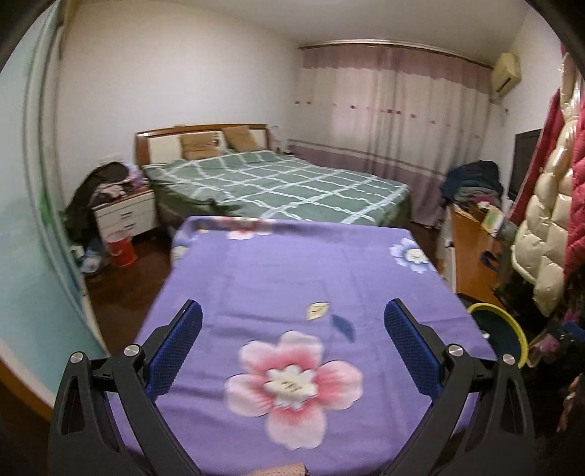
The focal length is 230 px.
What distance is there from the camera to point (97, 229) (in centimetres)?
139.8

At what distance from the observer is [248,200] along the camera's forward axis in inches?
52.14

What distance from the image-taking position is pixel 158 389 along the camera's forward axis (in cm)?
6.0

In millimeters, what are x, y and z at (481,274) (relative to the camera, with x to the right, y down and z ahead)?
(914, 163, 776)

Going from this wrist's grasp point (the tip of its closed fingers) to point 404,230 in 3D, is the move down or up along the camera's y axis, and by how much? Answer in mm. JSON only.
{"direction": "up", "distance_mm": 66}

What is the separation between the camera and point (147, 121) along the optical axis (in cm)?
173.4

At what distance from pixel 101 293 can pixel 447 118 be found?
4138 millimetres

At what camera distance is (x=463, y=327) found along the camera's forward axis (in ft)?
1.025

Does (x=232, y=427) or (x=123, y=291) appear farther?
(x=123, y=291)

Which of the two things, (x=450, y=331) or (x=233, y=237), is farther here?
(x=233, y=237)

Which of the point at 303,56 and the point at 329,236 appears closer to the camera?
the point at 329,236

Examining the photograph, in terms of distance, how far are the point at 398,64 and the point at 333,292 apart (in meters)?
3.416

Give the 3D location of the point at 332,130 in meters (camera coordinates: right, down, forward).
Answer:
(0.643, -1.698, 3.144)

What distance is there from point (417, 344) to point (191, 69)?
2.909 metres

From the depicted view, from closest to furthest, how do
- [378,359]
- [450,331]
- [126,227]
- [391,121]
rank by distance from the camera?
[378,359]
[450,331]
[126,227]
[391,121]

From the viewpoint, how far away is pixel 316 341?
0.310 meters

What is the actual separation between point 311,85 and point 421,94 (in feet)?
5.722

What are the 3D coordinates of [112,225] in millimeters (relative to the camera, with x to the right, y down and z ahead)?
(-1523, -134, 1482)

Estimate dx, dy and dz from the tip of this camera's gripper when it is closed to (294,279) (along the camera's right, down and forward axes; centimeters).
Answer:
(0.9, 4.2, 30.5)

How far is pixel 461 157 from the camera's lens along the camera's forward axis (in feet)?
7.339

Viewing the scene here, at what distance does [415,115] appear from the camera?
2362mm

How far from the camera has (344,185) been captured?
6.090 ft

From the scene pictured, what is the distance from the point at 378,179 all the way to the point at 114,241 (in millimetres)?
2592

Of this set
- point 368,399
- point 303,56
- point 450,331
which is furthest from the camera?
point 303,56

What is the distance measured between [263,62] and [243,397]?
3.643m

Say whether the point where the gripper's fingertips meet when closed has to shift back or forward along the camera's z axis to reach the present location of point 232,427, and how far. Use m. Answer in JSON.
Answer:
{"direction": "forward", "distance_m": 0.050}

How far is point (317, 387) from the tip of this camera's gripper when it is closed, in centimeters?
19.0
